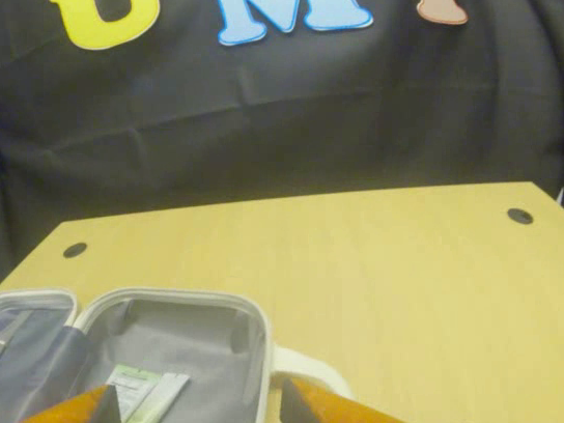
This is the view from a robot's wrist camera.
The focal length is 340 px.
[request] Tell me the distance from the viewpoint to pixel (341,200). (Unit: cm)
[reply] Around 63.7 cm.
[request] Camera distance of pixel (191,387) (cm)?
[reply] Around 27.3 cm.
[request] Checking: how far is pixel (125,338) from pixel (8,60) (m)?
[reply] Around 0.991 m.
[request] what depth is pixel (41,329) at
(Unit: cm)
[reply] Around 29.9 cm.
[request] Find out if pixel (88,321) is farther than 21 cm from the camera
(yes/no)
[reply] Yes.
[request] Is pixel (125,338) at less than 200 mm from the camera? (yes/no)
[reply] No.
